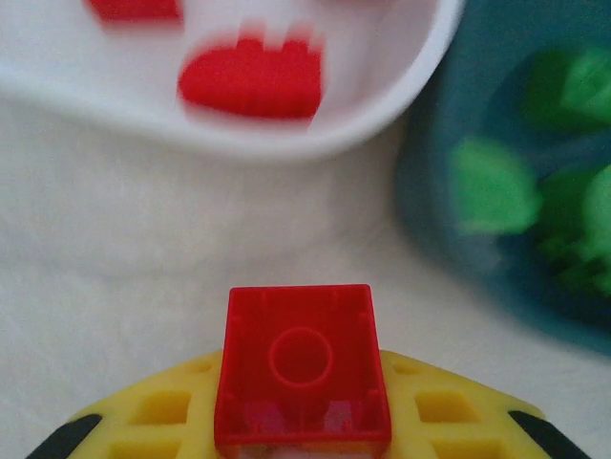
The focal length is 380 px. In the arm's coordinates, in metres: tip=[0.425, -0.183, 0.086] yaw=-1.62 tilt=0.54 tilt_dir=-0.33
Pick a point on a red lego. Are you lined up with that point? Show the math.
Red lego: at (277, 349)
Where the gripper would land: (303, 372)
Error right in the image: about -0.010 m
Error up in the image: about 0.014 m
Image right, in the arm's axes = (cos(yaw), sin(yaw)) = (cos(-1.62), sin(-1.62)) = (-0.049, -0.999)
Image up, in the arm's axes = (-sin(yaw), cos(yaw)) = (0.999, -0.049)
Move = error right * image right + error up * image up = -0.010 * (-0.049, -0.999) + 0.014 * (0.999, -0.049) = (0.014, 0.009) m
New position = tip + move = (0.425, -0.183) + (0.014, 0.009) = (0.439, -0.174) m
Length of the move = sqrt(0.014^2 + 0.009^2) = 0.017 m
Lined up (within 0.02 m)? 0.017 < 0.02, so yes
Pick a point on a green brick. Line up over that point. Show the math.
Green brick: at (569, 85)
Where the gripper would land: (303, 372)
Error right in the image: about 0.107 m
Error up in the image: about 0.092 m
Image right, in the arm's axes = (cos(yaw), sin(yaw)) = (cos(-1.62), sin(-1.62)) = (-0.049, -0.999)
Image up, in the arm's axes = (-sin(yaw), cos(yaw)) = (0.999, -0.049)
Move = error right * image right + error up * image up = 0.107 * (-0.049, -0.999) + 0.092 * (0.999, -0.049) = (0.087, -0.111) m
New position = tip + move = (0.425, -0.183) + (0.087, -0.111) = (0.512, -0.294) m
Length of the move = sqrt(0.087^2 + (-0.111)^2) = 0.141 m
Lined up before the move (within 0.02 m)? 0.141 >= 0.02, so no
